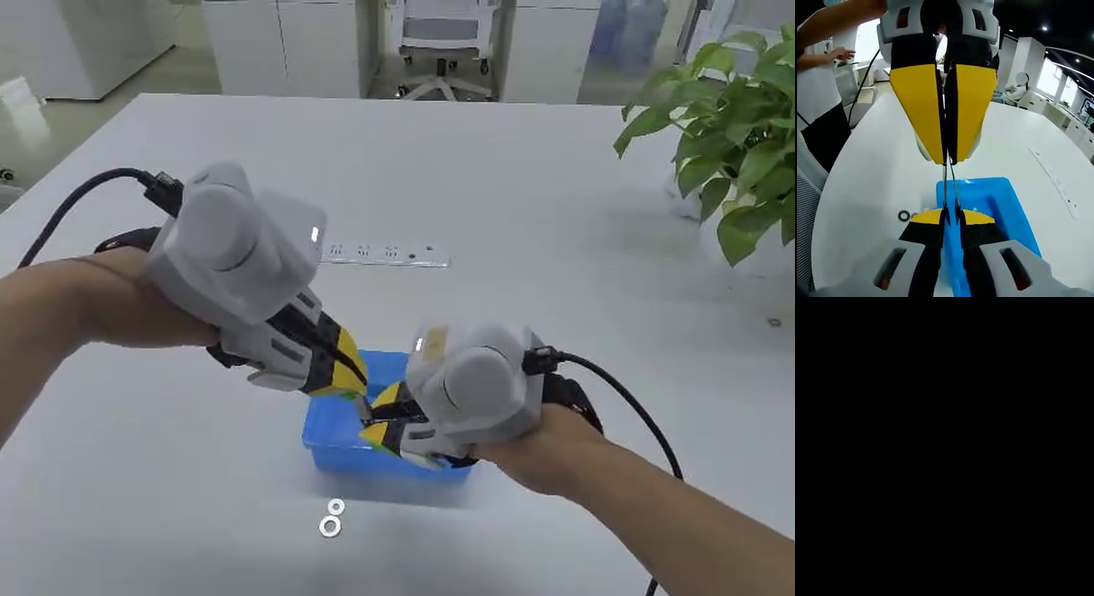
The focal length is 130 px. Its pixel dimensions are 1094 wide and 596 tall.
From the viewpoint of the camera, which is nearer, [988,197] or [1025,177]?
[988,197]

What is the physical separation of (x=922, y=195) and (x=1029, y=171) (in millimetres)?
284

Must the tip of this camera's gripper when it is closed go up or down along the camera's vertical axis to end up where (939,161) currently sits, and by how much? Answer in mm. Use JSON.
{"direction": "up", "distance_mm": 58}

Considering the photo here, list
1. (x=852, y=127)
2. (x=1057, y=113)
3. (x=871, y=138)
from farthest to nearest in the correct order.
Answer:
(x=1057, y=113), (x=852, y=127), (x=871, y=138)

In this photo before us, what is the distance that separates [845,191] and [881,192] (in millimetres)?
80

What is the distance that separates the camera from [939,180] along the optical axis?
0.25 meters

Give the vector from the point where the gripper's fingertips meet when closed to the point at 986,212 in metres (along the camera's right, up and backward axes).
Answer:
(0.057, -0.047, -0.076)

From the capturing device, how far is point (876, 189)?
8.20 inches

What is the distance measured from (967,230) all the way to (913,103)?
0.08 m

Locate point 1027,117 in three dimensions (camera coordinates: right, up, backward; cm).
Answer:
(50.2, 19.6, -67.2)

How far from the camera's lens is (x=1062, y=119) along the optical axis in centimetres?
205.1

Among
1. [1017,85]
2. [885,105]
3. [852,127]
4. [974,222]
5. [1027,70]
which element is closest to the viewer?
[974,222]

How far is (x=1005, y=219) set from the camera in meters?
0.18

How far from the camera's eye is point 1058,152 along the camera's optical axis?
413 millimetres

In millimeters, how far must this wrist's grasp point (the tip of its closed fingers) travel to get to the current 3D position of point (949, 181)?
65

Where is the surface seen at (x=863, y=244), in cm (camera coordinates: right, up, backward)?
(-12.4, -14.0, -12.5)

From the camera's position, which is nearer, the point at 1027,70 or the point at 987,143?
the point at 987,143

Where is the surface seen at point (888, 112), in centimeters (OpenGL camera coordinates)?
(-21.2, 13.4, -44.3)

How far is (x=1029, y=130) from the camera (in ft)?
1.69

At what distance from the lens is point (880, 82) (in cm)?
376.7

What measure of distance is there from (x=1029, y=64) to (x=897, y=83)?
179.94 inches

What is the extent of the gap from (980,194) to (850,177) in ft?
0.85

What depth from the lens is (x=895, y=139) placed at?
32.6 centimetres

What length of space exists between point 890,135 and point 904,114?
134 millimetres

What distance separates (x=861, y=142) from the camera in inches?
11.74

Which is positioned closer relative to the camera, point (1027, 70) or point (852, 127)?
point (852, 127)

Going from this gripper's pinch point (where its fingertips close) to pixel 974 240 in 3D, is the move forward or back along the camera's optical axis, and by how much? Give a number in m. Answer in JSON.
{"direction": "back", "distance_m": 0.064}
